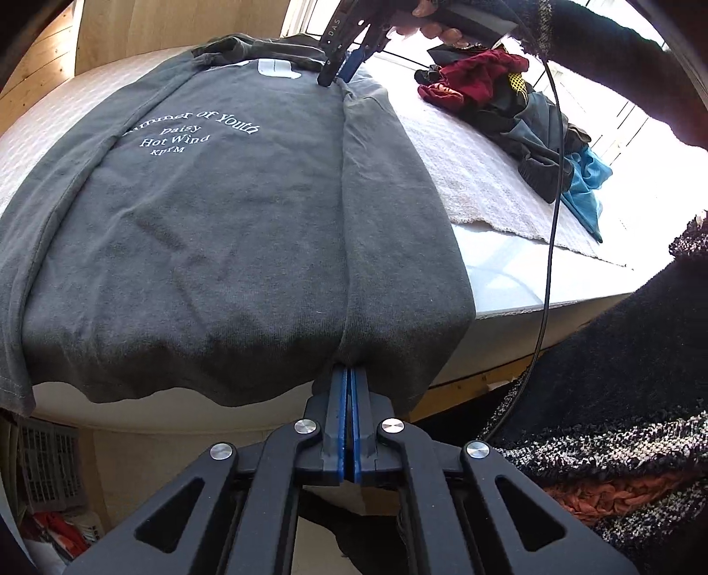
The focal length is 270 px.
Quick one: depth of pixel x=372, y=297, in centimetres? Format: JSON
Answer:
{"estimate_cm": 11.6}
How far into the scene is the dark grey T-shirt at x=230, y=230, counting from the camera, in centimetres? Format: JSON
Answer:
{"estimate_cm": 11.7}
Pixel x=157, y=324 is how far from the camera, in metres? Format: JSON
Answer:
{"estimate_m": 0.087}
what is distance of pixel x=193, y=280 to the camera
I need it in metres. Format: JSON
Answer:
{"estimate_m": 0.101}
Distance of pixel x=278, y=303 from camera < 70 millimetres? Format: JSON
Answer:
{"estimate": false}
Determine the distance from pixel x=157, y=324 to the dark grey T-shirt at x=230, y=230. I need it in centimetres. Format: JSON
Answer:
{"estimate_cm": 5.5}
